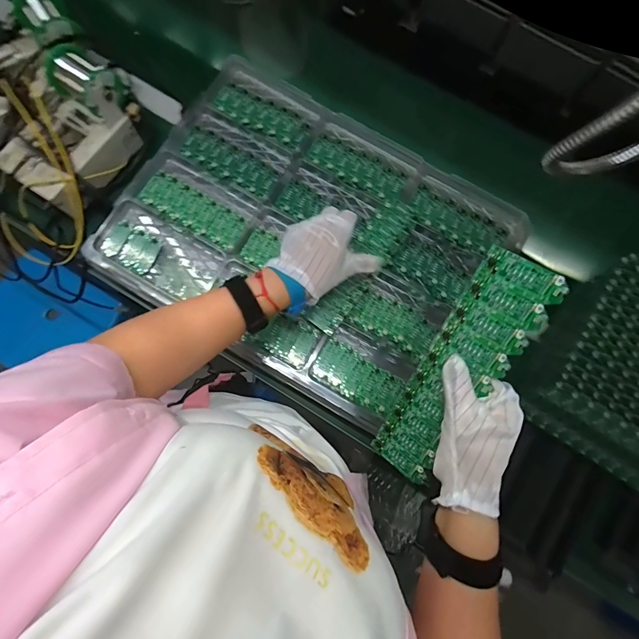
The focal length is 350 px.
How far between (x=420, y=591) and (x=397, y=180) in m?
0.526

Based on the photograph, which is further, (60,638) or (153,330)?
(153,330)

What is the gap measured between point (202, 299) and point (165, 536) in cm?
23.5

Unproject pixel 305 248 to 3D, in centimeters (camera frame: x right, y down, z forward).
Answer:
(-1.7, -8.1, 40.6)

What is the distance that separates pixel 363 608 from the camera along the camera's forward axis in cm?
19.8

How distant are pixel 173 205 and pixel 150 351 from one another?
287mm

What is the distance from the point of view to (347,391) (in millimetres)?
498

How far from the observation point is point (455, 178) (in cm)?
57.4

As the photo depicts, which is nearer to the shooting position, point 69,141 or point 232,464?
point 232,464

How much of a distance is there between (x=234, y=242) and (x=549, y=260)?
56.3 cm

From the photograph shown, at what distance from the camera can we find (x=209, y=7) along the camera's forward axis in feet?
3.275

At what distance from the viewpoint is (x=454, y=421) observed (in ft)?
0.929

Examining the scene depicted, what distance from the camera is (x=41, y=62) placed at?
1.723 ft

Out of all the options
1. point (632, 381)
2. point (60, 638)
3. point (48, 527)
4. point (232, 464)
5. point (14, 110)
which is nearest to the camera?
point (60, 638)

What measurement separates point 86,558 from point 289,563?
0.100 m

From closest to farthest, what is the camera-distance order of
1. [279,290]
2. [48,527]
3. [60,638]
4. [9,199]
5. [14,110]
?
[60,638], [48,527], [279,290], [14,110], [9,199]

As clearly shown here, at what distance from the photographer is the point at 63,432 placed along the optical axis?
178 millimetres

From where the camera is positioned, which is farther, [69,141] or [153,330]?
[69,141]

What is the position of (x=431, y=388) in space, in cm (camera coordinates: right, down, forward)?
(10.1, 6.2, 31.7)

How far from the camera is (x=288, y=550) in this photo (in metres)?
0.201

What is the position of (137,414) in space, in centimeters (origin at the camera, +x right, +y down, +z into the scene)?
(-11.8, 6.2, 23.0)

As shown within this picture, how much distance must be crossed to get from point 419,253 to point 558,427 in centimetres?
33.4

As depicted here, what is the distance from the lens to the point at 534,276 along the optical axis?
0.842ft
